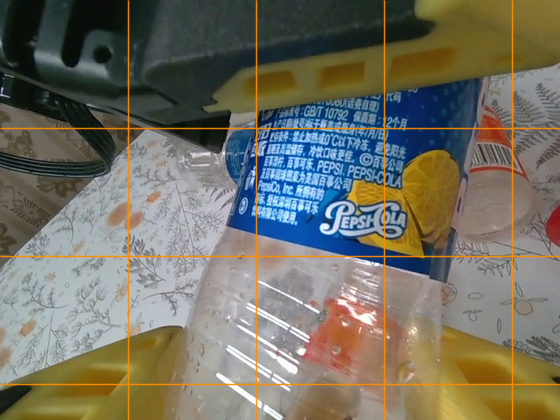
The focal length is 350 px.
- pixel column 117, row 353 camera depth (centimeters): 7
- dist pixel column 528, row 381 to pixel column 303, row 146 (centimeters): 6
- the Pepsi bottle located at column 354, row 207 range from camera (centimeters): 7
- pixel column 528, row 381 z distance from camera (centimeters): 6
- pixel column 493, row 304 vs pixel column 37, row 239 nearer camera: pixel column 493, row 304
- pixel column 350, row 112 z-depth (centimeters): 7
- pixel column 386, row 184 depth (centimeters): 7
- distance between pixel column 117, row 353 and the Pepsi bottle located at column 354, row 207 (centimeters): 6
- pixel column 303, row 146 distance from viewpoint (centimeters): 7
